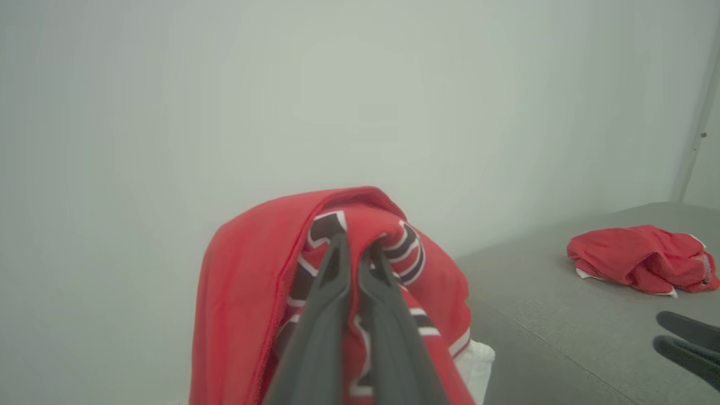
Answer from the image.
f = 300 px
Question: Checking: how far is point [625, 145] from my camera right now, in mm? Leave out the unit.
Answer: 1104

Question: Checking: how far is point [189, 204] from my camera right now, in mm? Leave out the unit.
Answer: 524

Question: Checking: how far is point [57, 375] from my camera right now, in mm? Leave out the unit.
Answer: 499

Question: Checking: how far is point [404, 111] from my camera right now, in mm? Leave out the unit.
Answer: 652

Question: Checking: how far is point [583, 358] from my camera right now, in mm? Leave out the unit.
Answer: 376

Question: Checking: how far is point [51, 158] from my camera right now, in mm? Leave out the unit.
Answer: 422

